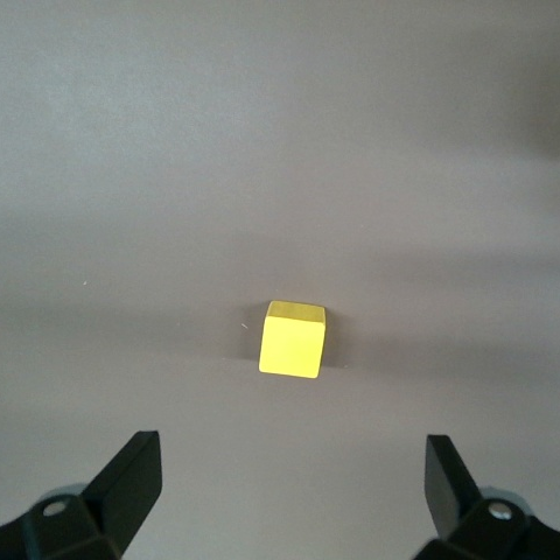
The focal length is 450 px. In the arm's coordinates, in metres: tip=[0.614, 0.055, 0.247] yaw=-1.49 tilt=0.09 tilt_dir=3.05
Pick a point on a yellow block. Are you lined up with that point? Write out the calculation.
Yellow block: pixel (294, 326)
Going straight down, the gripper lands at: (316, 292)
Error right in the picture: about -0.016 m
Error up in the picture: about -0.017 m
Picture right, in the arm's axes = (cos(yaw), sin(yaw)) = (cos(-1.49), sin(-1.49)) = (0.081, -0.997)
Picture up, in the arm's axes = (-sin(yaw), cos(yaw)) = (0.997, 0.081)
Move = error right * picture right + error up * picture up = -0.016 * (0.081, -0.997) + (-0.017) * (0.997, 0.081) = (-0.018, 0.015) m
Target = tip + move = (0.614, 0.055) + (-0.018, 0.015) = (0.596, 0.070) m
Distance to move = sqrt((-0.018)^2 + 0.015^2) = 0.023 m
Lined up (within 0.02 m)? 0.023 >= 0.02, so no
